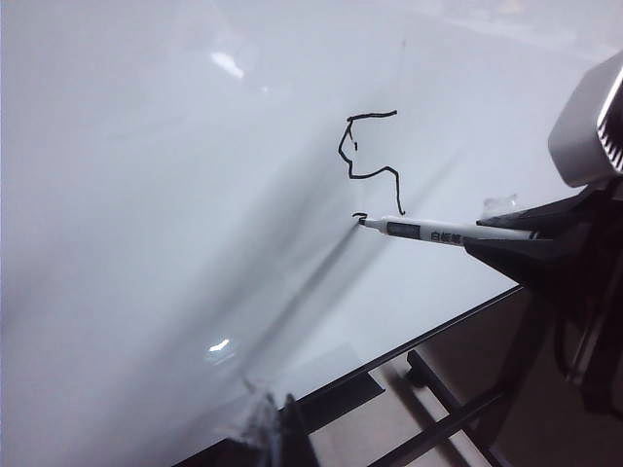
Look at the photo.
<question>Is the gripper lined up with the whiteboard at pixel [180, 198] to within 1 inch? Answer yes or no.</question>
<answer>no</answer>
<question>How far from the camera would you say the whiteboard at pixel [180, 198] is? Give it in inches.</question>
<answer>10.4</answer>
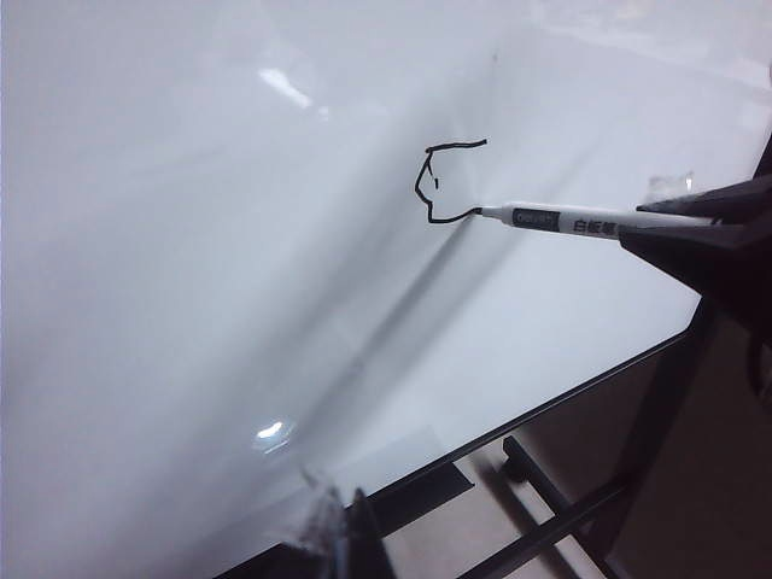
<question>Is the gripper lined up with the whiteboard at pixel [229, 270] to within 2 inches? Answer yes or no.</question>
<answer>no</answer>
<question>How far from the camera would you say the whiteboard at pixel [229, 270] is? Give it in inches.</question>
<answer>10.8</answer>
